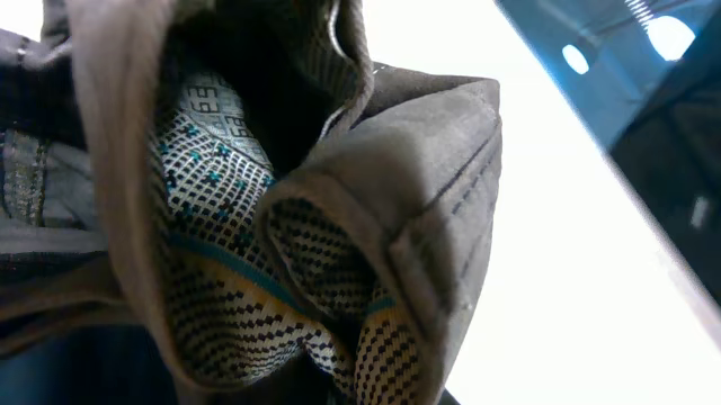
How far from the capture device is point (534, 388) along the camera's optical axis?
381 mm

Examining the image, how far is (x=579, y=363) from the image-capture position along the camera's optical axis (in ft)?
1.202

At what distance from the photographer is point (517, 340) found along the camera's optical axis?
14.49 inches

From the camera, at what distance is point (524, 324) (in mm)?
364

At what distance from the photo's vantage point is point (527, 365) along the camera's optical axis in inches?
14.69

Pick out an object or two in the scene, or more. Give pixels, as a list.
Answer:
- grey shorts (428, 192)

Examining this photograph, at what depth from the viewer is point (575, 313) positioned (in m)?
0.359

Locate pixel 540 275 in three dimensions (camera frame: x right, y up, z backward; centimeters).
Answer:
(17.2, -7.0, -35.5)

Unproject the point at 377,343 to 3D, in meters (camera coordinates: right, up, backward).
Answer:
(0.003, -0.025, -0.065)

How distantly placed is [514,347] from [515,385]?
0.048 m

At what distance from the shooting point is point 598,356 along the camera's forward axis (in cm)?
36.4

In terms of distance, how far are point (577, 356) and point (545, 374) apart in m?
0.036

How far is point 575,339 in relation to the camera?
0.362 metres
